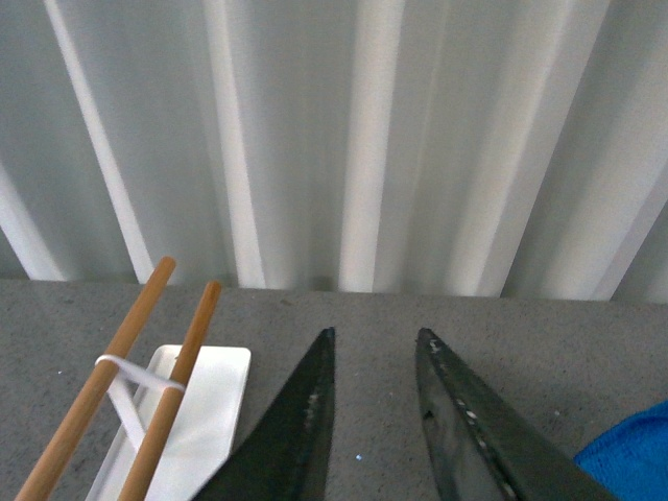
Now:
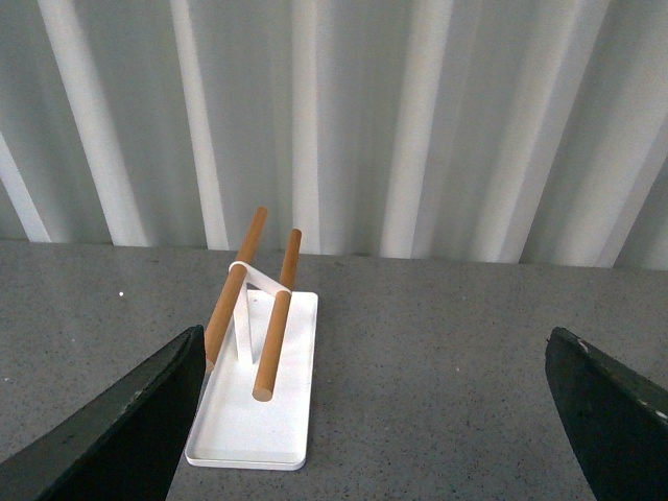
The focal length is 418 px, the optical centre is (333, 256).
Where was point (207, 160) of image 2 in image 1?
[116, 186]
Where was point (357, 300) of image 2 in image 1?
[300, 355]
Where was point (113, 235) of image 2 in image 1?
[25, 268]
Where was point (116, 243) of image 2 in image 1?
[30, 277]
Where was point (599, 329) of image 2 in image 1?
[591, 392]
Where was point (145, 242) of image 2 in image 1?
[61, 276]
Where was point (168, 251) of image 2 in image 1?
[88, 286]
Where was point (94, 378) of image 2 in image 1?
out of view
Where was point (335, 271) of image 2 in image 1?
[281, 313]
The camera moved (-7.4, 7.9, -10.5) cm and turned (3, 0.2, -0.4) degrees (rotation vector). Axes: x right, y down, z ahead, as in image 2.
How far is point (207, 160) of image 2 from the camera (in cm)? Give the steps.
In image 1: (116, 186)
Lens distortion: small
Corrected for the turn = (116, 186) rotated by (-3, -0.2, 0.4) degrees = (116, 207)
Shift in x = 116 - 207 = -91 px
Pixels from centre = 116 - 333 = -217 px
Depth = (focal length · move right - pixels from centre · move ahead) / shift = (418 · (-7.4) - (-217) · (-10.5)) / (-91) = (-3093.2 - 2278.5) / (-91) = -5371.7 / (-91) = 59.0 cm
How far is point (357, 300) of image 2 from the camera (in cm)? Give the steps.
In image 1: (300, 355)
Lens distortion: small
Corrected for the turn = (300, 355) rotated by (-3, -0.2, 0.4) degrees = (297, 378)
Shift in y = 378 - 300 = 78 px
Pixels from centre = 378 - 256 = 122 px
Depth = (focal length · move down - pixels from centre · move ahead) / shift = (418 · 7.9 - 122 · (-10.5)) / 78 = (3302.2 - (-1281)) / 78 = 4583.2 / 78 = 58.8 cm
